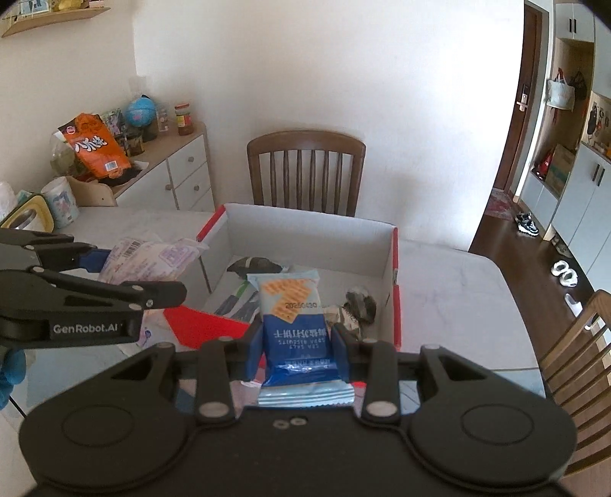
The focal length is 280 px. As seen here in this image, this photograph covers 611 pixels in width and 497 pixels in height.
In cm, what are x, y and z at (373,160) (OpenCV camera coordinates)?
(30.3, -40.9, 108.1)

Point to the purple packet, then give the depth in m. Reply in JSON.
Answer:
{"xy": [153, 256], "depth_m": 0.172}

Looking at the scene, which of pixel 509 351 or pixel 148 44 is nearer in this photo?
pixel 509 351

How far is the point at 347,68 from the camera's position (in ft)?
2.790

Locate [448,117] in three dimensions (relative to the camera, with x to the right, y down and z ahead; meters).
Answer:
(0.573, -0.548, 0.881)

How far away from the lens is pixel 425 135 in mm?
956

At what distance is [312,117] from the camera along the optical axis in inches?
39.69

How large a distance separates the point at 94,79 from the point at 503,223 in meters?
2.927

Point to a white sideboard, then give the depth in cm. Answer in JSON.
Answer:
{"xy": [180, 172], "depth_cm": 99.2}

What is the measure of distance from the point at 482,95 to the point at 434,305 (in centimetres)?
91.6

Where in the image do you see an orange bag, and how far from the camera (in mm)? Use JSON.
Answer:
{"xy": [96, 145], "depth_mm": 589}

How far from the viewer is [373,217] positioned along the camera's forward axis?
49.66 inches

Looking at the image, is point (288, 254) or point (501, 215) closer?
point (288, 254)

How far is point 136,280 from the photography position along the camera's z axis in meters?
0.158

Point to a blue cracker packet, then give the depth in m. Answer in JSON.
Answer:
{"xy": [292, 317], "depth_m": 0.148}

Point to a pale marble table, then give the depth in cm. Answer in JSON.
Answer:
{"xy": [447, 275], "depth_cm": 47.5}

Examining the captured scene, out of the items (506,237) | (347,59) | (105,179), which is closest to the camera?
(105,179)

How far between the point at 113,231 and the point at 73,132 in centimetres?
32.8

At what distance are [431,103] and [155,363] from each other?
1141mm

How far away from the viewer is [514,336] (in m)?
0.365

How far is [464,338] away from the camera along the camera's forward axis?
14.75 inches

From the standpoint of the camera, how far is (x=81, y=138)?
55.3 centimetres
